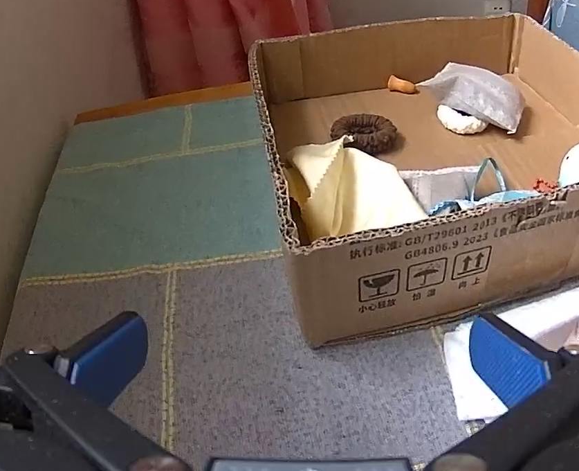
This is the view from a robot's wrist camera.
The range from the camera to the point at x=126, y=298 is 31cm.
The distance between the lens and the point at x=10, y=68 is 36cm.
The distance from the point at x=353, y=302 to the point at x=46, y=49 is 38cm.
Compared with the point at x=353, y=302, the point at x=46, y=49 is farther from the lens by 18cm.
